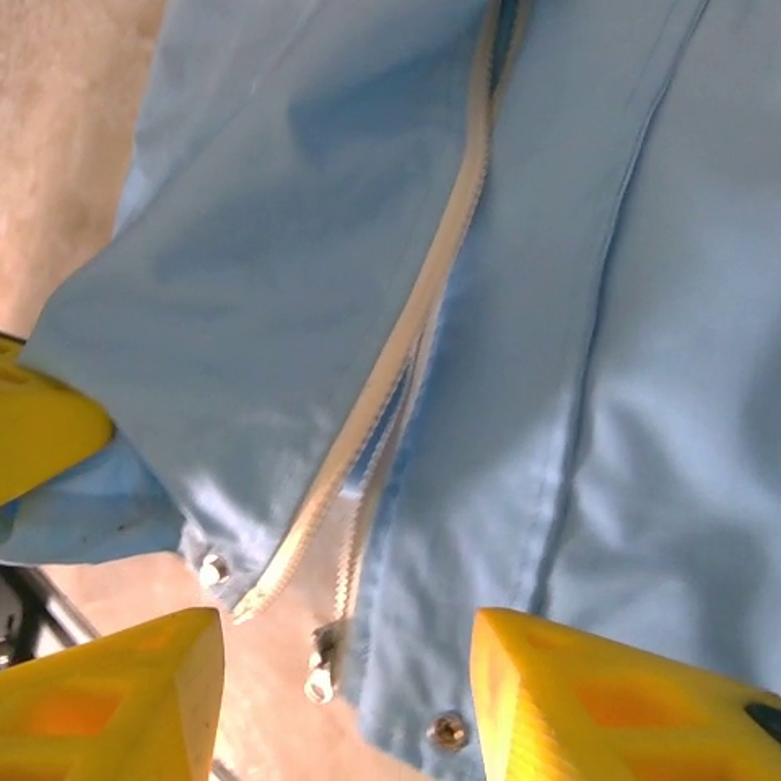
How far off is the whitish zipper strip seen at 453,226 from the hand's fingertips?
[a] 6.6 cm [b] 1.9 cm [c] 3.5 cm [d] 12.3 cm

[d] 12.3 cm

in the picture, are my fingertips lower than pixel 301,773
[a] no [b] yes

[a] no

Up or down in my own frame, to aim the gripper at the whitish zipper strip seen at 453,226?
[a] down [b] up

[b] up

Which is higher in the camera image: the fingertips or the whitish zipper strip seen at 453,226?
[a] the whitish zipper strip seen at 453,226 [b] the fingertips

[a] the whitish zipper strip seen at 453,226

